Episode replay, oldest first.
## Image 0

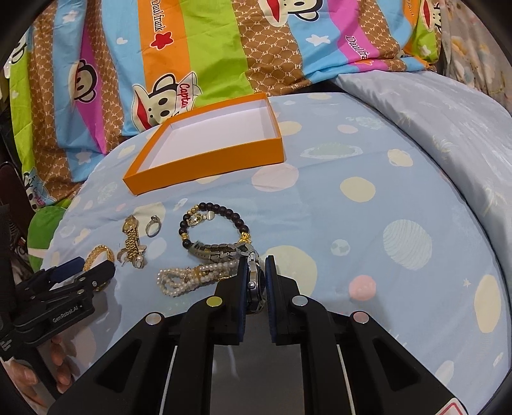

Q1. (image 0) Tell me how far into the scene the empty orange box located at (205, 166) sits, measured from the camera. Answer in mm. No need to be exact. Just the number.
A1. 214

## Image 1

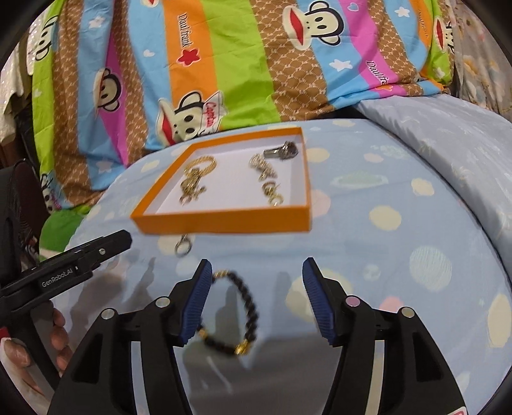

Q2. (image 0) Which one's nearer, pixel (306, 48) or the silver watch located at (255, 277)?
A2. silver watch located at (255, 277)

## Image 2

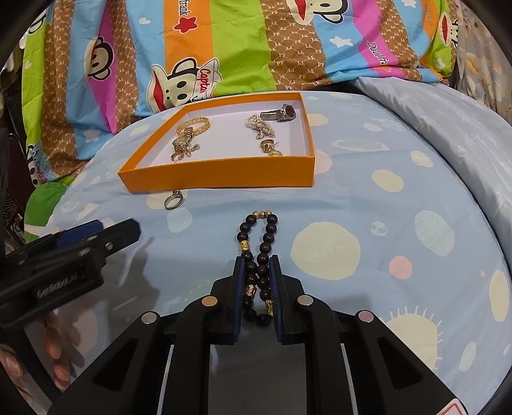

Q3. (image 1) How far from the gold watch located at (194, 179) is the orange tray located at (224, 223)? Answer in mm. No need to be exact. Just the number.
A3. 129

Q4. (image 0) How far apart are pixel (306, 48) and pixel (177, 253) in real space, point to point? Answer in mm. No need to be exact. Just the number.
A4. 540

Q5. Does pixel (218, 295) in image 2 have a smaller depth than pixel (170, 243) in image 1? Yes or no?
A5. yes

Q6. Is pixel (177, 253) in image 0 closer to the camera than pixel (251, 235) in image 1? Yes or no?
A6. yes

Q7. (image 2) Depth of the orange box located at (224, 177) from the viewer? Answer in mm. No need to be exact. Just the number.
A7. 172

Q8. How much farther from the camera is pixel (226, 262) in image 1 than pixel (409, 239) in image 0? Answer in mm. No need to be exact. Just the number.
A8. 48

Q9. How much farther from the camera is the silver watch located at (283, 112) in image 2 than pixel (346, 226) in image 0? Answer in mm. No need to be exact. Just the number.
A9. 112

